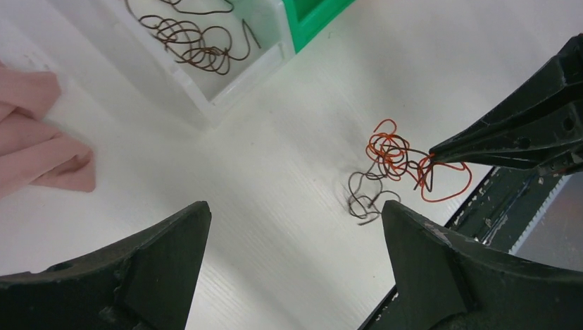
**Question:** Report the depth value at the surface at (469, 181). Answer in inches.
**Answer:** approx. 18 inches

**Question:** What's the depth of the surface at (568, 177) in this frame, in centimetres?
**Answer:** approx. 51 centimetres

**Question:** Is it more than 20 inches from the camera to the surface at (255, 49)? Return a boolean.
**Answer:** false

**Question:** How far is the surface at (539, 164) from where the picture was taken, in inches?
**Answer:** approx. 9 inches

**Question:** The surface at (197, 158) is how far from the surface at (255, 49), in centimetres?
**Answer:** approx. 14 centimetres

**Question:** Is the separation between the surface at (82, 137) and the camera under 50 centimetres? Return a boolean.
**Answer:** true

